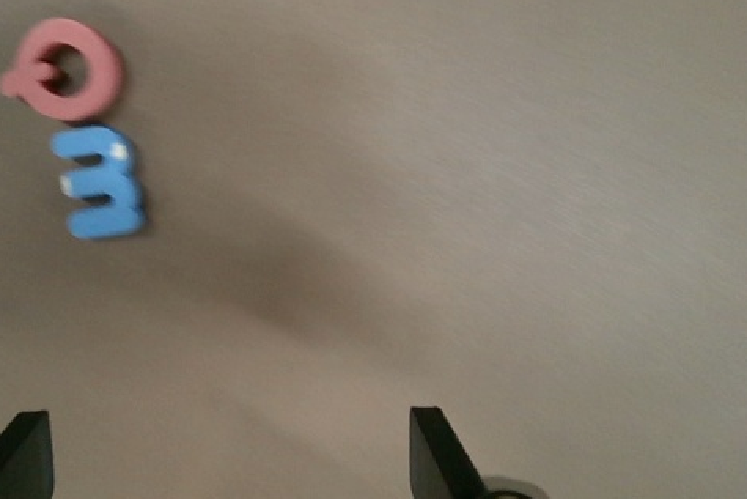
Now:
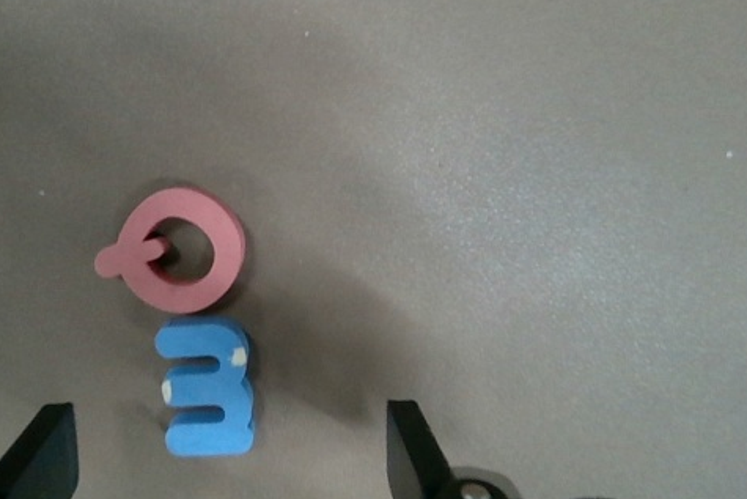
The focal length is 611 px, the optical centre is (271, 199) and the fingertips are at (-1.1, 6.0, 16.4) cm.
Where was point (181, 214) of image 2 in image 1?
[63, 39]
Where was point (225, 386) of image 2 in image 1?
[111, 176]
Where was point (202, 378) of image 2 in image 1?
[92, 172]
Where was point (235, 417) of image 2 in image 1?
[122, 203]
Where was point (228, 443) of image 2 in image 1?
[119, 224]
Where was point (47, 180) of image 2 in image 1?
out of view
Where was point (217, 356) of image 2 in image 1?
[102, 153]
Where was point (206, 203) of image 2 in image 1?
[83, 30]
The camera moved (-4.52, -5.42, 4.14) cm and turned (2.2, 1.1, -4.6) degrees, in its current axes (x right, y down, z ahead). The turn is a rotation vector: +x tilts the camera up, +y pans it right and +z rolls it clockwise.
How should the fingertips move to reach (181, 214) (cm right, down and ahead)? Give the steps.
Match in image 1: (63, 39)
Lens distortion: small
Without the rotation = (63, 39) rotated by (-2.2, -1.1, 4.6) degrees = (65, 46)
Shift in y = 46 - 214 = -168 px
Pixels from centre = 46 - 199 = -153 px
Depth = (focal length * move down - pixels from centre * move ahead) / shift = (611 * (-5.42) - (-153) * 4.14) / (-168) = (-3311.62 - (-633.42)) / (-168) = -2678.2 / (-168) = 15.9 cm
Right of the camera = (x - centre x) * depth / focal length = (181 - 271) * 15.9 / 611 = -2.3 cm
Down from the camera = (y - centre y) * depth / focal length = (214 - 199) * 15.9 / 611 = 0.4 cm
Offset = (right, down, depth) - fingertips = (-2.3, 0.4, 15.9) - (-1.1, 6.0, 16.4) = (-1.2, -5.6, -0.5) cm
Is that point where the fingertips would close? no
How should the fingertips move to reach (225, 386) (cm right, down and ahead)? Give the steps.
Match in image 1: (111, 176)
Lens distortion: small
Without the rotation = (111, 176) rotated by (-2.2, -1.1, 4.6) degrees = (100, 186)
Shift in y = 186 - 386 = -200 px
Pixels from centre = 186 - 199 = -13 px
Depth = (focal length * move down - pixels from centre * move ahead) / shift = (611 * (-5.42) - (-13) * 4.14) / (-200) = (-3311.62 - (-53.82)) / (-200) = -3257.8 / (-200) = 16.3 cm
Right of the camera = (x - centre x) * depth / focal length = (225 - 271) * 16.3 / 611 = -1.2 cm
Down from the camera = (y - centre y) * depth / focal length = (386 - 199) * 16.3 / 611 = 5.0 cm
Offset = (right, down, depth) - fingertips = (-1.2, 5.0, 16.3) - (-1.1, 6.0, 16.4) = (-0.1, -1.0, -0.1) cm
Is that point where the fingertips would close? yes
